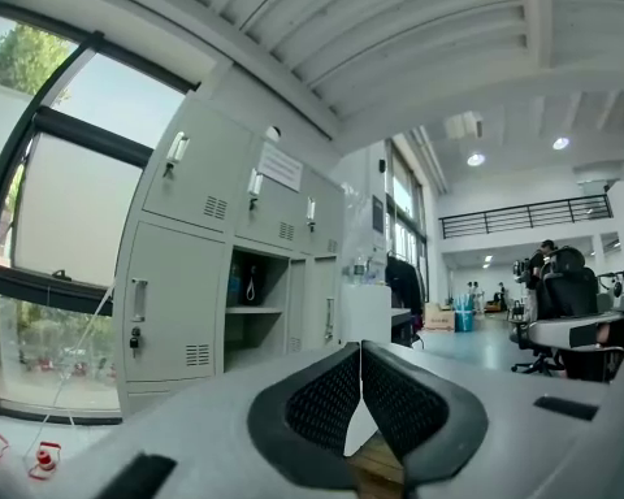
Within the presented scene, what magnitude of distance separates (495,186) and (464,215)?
4.481 feet

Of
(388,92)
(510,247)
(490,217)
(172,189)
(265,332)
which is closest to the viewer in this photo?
(172,189)

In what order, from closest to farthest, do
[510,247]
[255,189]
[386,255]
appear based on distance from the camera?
[255,189] < [386,255] < [510,247]

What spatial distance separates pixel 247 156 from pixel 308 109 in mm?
1183

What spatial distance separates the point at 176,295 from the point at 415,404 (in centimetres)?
63.2

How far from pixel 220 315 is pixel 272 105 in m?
1.523

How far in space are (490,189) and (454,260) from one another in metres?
2.567

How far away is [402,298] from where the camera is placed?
2253mm

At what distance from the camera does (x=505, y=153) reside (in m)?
3.401

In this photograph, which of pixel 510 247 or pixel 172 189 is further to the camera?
pixel 510 247

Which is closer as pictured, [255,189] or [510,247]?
[255,189]

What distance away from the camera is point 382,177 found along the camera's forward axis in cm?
266.0

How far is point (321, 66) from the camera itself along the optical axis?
125.6 centimetres

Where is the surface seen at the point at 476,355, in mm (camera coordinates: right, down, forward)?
(2037, 1410, 1795)

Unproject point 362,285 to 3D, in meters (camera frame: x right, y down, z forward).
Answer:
(0.276, 0.203, 1.061)

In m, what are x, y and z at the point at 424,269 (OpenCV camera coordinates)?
(2.990, 0.563, 4.693)

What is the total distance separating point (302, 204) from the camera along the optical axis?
893 millimetres

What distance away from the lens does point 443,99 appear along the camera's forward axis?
1032 mm

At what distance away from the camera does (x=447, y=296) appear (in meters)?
4.758

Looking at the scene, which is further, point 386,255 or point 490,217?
point 490,217

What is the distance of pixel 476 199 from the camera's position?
15.110ft

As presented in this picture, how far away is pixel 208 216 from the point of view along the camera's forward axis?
0.607 m

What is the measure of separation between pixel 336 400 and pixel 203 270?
60.9 cm
